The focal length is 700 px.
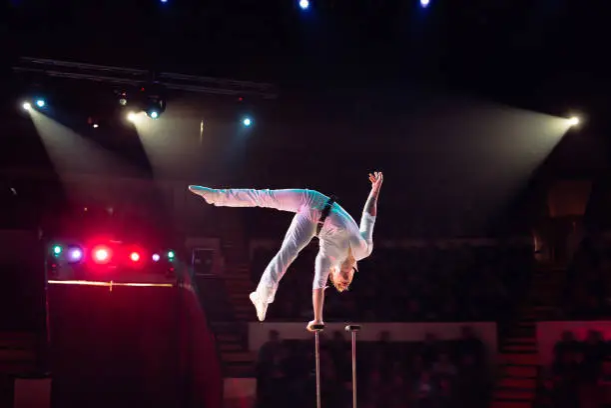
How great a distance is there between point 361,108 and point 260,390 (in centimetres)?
368

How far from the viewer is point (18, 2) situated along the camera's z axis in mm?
6672

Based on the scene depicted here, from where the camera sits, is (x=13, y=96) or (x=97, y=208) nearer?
(x=13, y=96)

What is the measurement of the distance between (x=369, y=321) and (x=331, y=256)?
4364mm

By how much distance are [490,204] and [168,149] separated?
482cm

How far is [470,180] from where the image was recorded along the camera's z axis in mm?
10500

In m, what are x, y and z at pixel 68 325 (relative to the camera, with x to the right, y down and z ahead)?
(-2.60, 1.33, 7.73)

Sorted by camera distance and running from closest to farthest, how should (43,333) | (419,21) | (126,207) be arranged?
1. (419,21)
2. (43,333)
3. (126,207)

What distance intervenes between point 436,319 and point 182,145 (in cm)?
427

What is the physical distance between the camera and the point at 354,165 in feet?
33.6

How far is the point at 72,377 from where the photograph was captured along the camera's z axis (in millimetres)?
7742

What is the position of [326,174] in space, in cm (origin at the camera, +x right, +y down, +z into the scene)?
(31, -43, 1020)

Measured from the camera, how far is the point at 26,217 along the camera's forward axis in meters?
10.0

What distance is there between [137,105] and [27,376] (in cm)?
318

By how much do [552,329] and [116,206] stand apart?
6436mm

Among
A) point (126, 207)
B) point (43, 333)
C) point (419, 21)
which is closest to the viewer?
point (419, 21)

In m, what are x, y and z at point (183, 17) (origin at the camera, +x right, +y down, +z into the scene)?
(-1.21, -1.84, 6.95)

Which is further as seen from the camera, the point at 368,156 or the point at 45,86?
the point at 368,156

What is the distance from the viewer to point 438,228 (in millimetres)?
10250

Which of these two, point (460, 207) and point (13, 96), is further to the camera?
point (460, 207)

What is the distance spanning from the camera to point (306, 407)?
297 inches

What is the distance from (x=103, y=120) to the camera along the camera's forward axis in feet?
27.2

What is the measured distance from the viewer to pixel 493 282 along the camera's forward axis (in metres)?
9.13
